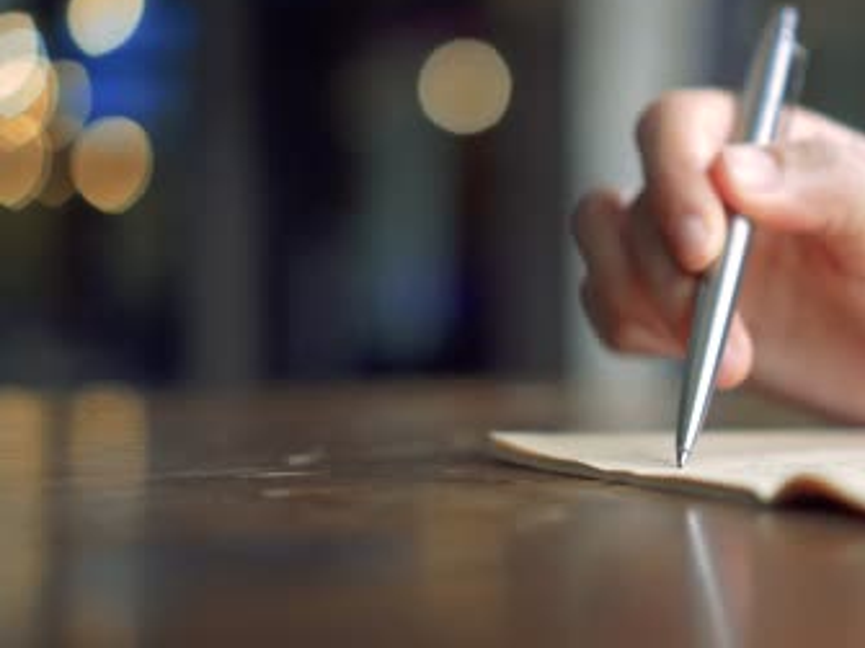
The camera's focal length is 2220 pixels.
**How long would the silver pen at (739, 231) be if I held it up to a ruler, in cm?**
Roughly 13cm.

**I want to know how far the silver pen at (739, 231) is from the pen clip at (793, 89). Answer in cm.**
It's about 8cm.

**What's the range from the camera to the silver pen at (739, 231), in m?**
Looks like 0.61m.

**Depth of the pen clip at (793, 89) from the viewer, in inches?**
I'd say 26in.

